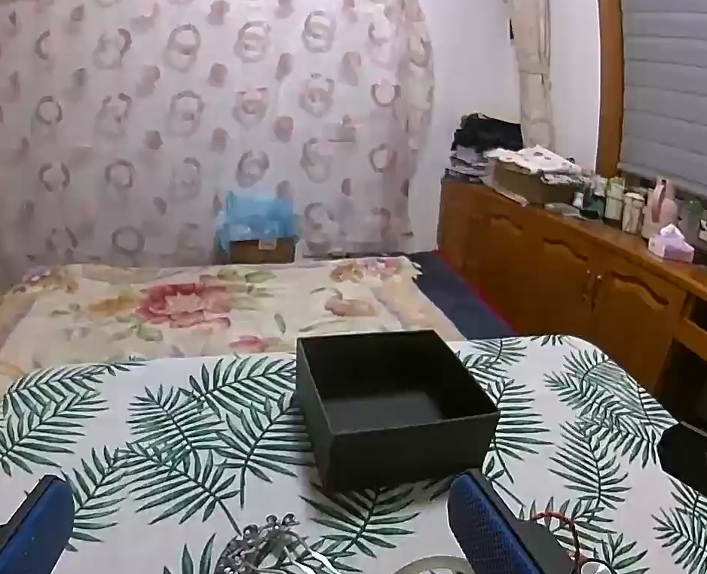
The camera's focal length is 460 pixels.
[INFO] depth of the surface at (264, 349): 1022 mm
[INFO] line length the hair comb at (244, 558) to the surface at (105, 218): 2070 mm
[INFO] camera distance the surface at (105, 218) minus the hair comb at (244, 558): 1692 mm
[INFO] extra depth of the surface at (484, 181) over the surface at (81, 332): 1151 mm
